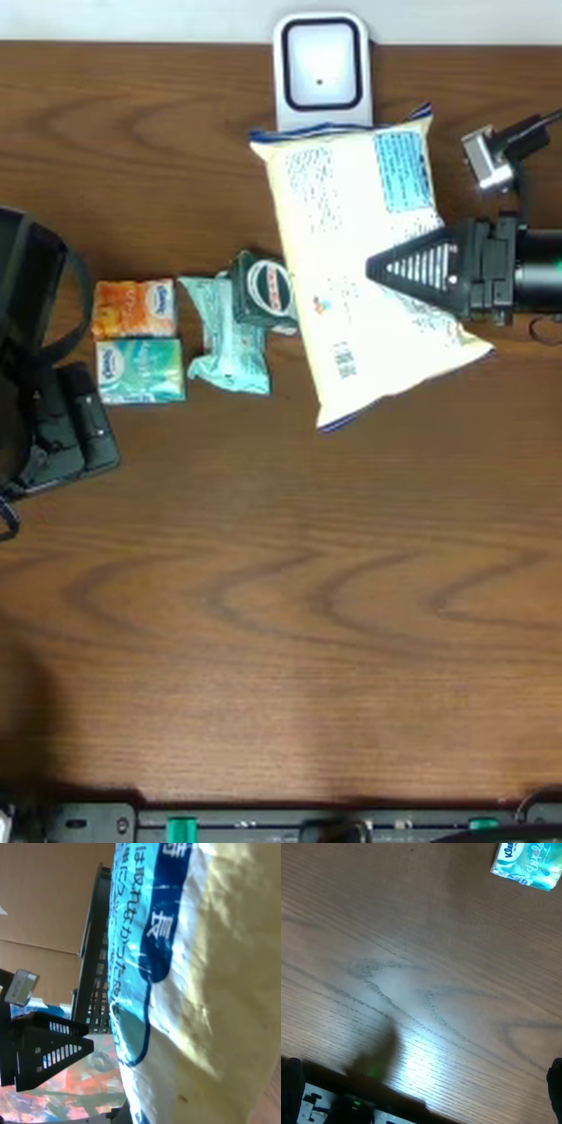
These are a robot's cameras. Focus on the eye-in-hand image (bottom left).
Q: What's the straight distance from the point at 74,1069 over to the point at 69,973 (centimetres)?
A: 43.0 cm
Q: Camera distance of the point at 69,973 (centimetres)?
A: 95.5 cm
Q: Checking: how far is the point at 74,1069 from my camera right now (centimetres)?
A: 111.0 cm
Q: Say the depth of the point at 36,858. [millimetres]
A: 809 mm
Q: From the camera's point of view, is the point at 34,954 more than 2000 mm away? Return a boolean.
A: false
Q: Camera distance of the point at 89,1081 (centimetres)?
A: 114.6 cm
